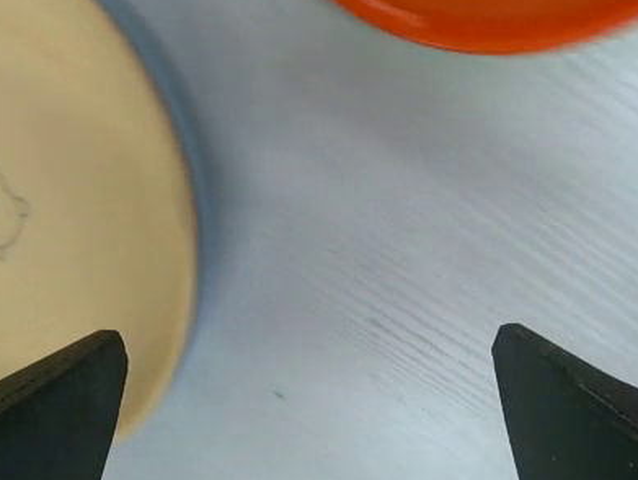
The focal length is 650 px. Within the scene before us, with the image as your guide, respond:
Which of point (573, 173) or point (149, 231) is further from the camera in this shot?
point (149, 231)

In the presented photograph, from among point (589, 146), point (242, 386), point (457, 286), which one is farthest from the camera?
point (242, 386)

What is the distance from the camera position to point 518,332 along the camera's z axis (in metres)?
0.133

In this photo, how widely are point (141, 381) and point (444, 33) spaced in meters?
0.158

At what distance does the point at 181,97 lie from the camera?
219 mm

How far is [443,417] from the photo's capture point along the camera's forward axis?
22.6 centimetres

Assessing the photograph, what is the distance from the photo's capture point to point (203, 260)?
0.769 ft

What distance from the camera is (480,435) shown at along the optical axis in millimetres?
224

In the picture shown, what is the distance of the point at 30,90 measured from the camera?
0.231 metres

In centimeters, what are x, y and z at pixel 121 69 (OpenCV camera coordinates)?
(-6.7, -5.7, 22.0)

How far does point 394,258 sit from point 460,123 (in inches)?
1.93

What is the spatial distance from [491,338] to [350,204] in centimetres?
6.5

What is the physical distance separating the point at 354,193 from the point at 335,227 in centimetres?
1.4

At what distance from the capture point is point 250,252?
0.749 ft

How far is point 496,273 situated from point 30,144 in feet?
0.563

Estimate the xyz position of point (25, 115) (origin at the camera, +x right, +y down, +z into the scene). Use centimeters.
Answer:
(-10.6, -4.5, 23.4)

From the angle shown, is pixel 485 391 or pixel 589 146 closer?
pixel 589 146

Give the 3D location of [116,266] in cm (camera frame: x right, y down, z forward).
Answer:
(-7.4, 1.0, 23.9)

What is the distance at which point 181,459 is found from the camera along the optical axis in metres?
0.262

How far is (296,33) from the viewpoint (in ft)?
0.667

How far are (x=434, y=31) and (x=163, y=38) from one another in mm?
92

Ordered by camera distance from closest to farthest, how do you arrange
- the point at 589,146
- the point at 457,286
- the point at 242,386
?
1. the point at 589,146
2. the point at 457,286
3. the point at 242,386

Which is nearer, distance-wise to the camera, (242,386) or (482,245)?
(482,245)
